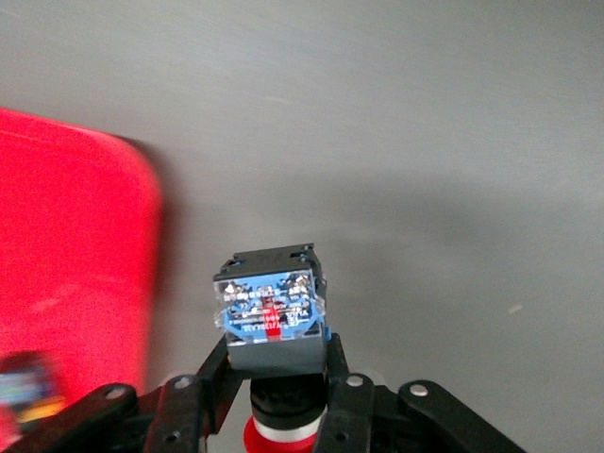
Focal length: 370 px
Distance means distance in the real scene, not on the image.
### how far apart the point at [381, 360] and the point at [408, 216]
10.8cm.

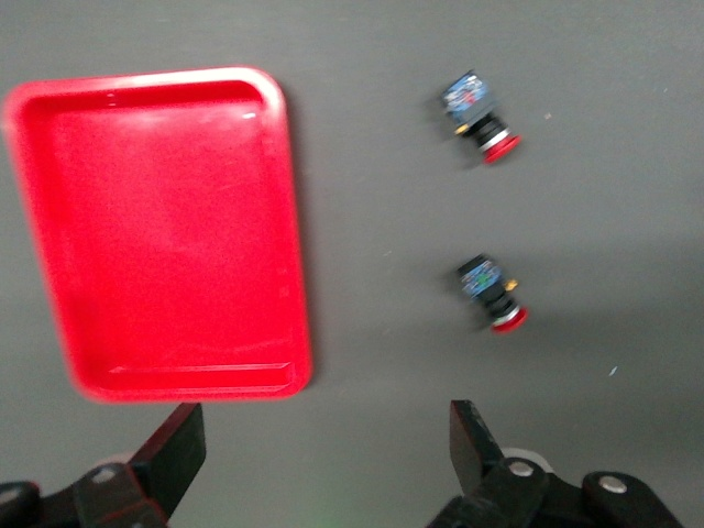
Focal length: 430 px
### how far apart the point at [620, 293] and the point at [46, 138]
60.1cm.

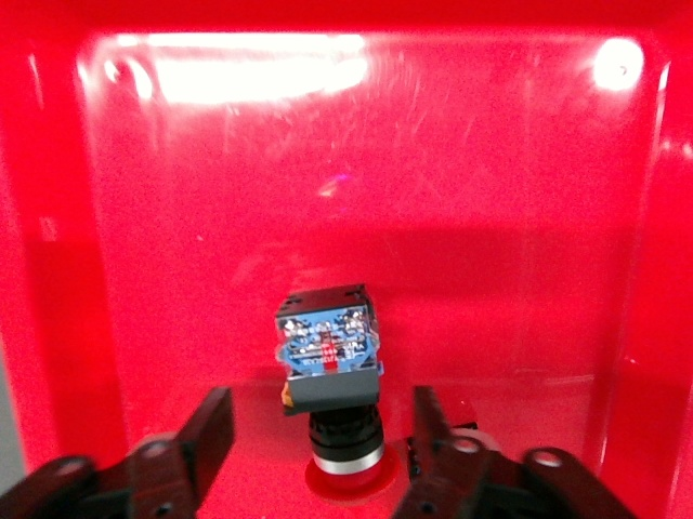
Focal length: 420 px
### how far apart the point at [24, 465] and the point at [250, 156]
18.4cm.

